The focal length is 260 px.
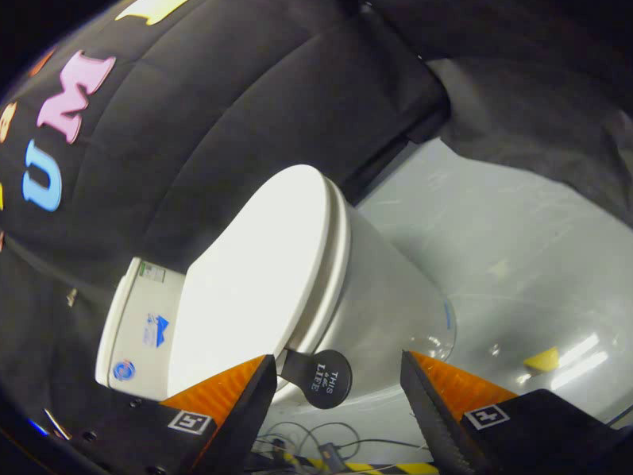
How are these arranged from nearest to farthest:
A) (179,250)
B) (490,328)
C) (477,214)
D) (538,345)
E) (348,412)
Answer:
(538,345), (490,328), (348,412), (477,214), (179,250)

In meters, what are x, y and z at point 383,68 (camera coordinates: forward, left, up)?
(0.643, -0.200, 0.649)

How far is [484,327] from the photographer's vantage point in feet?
1.65

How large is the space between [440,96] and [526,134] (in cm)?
37.9

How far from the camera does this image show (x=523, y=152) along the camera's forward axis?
0.61 metres

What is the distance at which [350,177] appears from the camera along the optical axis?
99.3 centimetres

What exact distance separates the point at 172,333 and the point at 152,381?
0.15 meters

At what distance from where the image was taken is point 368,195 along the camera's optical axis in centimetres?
111.1

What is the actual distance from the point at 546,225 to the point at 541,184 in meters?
0.18

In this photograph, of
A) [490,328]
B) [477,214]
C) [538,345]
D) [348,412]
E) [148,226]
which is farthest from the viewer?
[148,226]

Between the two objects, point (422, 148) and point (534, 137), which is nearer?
point (534, 137)

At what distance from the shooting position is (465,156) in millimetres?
855

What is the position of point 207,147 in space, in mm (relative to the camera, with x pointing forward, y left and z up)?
(721, 355, 333)

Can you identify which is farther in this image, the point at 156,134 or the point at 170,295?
the point at 156,134

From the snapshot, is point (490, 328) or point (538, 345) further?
point (490, 328)

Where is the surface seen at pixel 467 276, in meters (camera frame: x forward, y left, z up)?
(0.623, -0.423, -0.125)

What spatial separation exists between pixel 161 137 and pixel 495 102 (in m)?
1.08

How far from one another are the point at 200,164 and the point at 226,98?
26.8cm

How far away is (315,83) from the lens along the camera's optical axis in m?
0.65

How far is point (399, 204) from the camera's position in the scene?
955 millimetres

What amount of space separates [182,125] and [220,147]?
163 mm

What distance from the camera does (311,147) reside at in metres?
0.83

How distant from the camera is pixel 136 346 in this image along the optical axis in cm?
38.0
